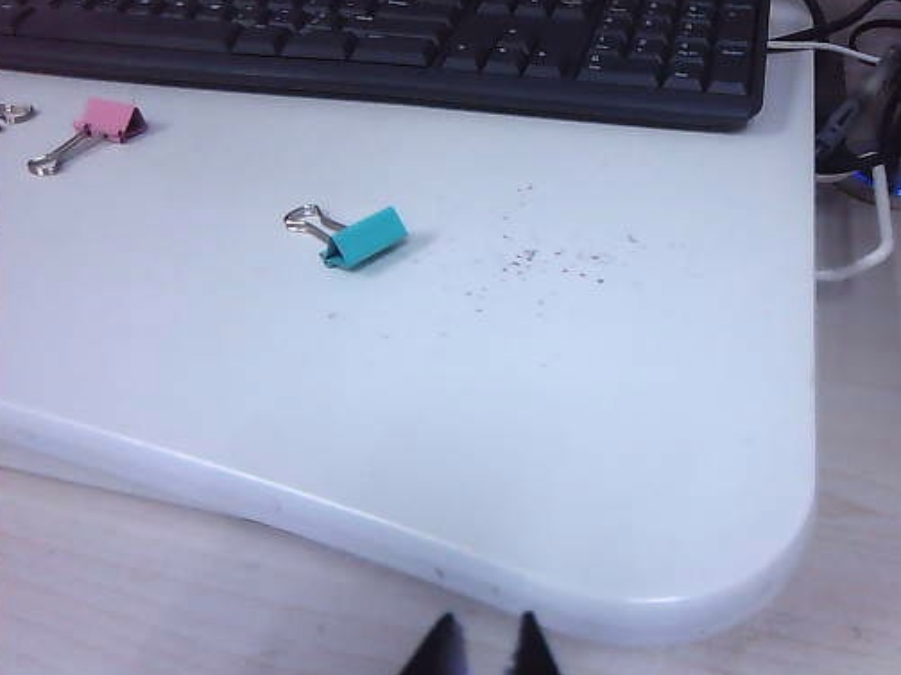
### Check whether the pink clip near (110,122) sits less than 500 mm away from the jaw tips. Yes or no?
Yes

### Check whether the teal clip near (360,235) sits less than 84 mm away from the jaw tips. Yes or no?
No

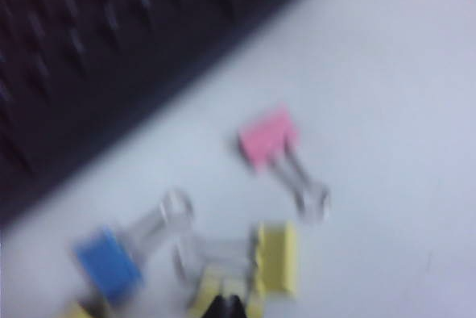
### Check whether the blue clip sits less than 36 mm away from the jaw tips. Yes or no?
No

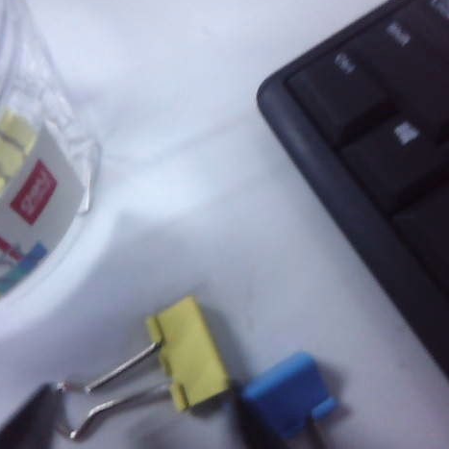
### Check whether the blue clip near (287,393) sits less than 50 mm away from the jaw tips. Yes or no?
Yes

